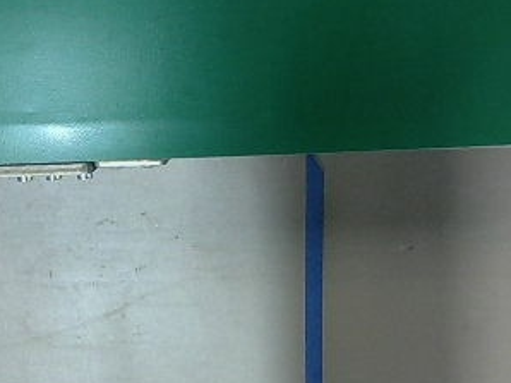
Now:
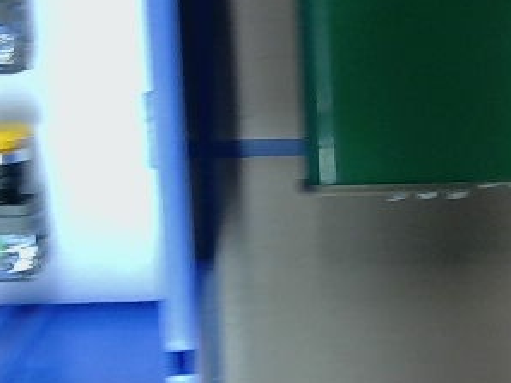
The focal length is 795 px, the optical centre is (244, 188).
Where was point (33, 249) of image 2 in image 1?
out of view
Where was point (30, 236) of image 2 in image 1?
out of view
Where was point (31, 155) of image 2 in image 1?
out of view
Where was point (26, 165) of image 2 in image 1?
out of view
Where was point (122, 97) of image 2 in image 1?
out of view
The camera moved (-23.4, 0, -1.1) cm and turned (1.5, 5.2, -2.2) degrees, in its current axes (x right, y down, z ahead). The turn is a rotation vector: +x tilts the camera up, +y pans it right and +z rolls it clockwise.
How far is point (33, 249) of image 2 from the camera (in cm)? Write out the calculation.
In image 1: out of view, so can't triangulate
Estimated depth ≈ 40.9 cm
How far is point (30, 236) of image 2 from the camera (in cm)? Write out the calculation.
In image 1: out of view, so can't triangulate
Estimated depth ≈ 40.8 cm
